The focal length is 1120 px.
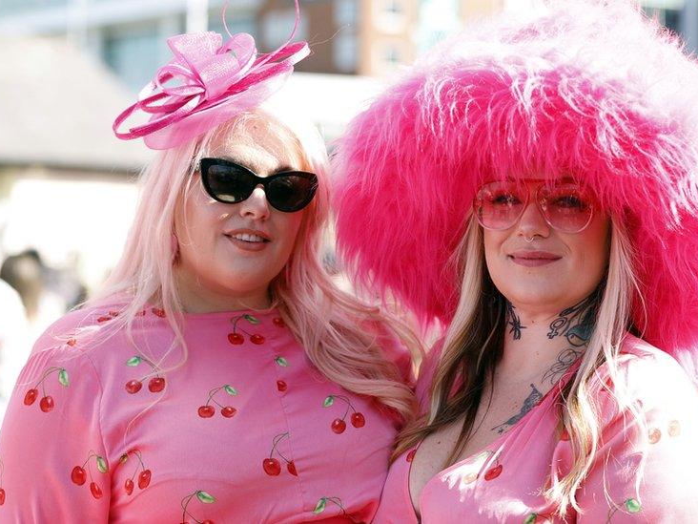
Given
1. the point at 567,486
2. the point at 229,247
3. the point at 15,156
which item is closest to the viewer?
the point at 567,486

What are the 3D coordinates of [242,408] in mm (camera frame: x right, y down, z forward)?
(-239, 330, 2533)

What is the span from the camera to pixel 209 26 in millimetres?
33097

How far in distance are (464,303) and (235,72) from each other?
773 millimetres

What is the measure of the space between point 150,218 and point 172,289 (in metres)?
0.19

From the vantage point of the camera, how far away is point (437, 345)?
286 centimetres

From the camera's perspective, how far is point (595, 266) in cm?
239

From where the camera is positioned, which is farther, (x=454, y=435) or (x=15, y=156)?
(x=15, y=156)

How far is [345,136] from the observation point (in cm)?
272

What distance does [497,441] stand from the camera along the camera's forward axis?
7.71 feet

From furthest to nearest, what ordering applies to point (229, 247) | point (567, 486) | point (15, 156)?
point (15, 156) → point (229, 247) → point (567, 486)

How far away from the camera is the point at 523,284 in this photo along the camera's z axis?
2407 millimetres

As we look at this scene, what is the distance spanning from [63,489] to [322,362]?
668 mm

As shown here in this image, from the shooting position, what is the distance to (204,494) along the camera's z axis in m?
2.42

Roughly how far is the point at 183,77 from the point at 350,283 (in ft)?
2.37

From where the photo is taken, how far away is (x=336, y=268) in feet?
10.1

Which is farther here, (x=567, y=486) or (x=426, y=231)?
(x=426, y=231)

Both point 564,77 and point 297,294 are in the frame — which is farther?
point 297,294

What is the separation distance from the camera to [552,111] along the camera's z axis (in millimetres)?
2226

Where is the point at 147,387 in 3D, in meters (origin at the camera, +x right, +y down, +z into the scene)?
(-0.45, 0.28, 2.51)

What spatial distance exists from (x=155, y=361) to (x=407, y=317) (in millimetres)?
756

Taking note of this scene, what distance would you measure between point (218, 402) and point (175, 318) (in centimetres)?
24

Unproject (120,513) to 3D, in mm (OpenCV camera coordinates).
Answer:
(-499, 551, 2473)
